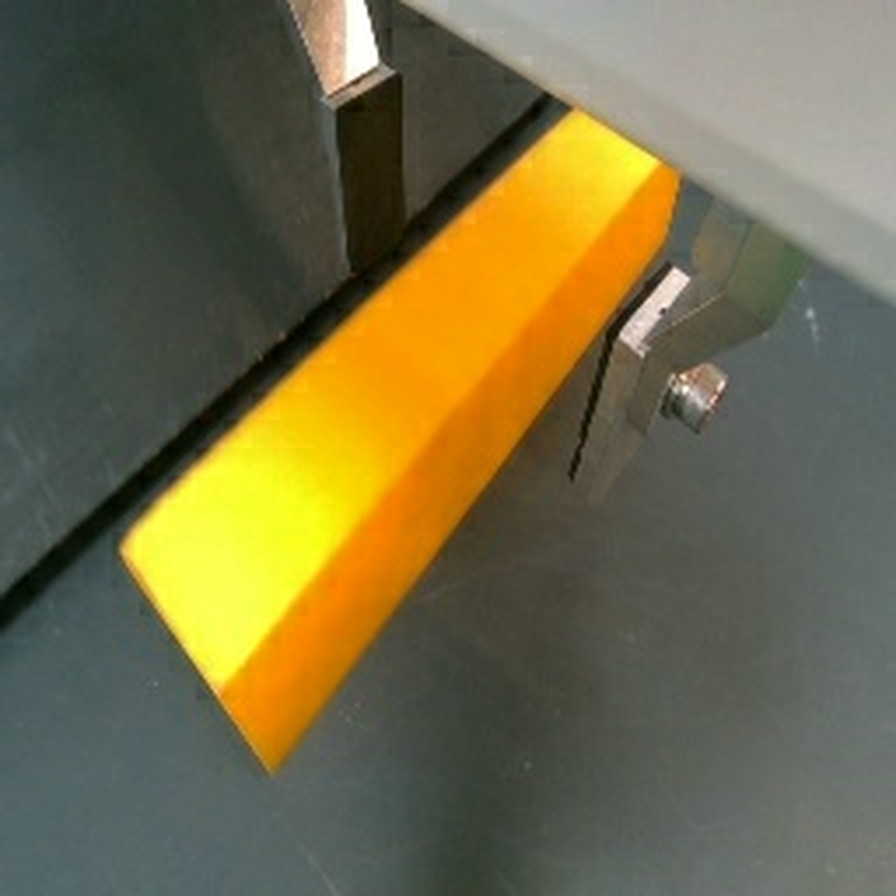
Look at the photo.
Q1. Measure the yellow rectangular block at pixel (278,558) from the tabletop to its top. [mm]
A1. 36 mm

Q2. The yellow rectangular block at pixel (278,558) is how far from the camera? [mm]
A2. 110 mm

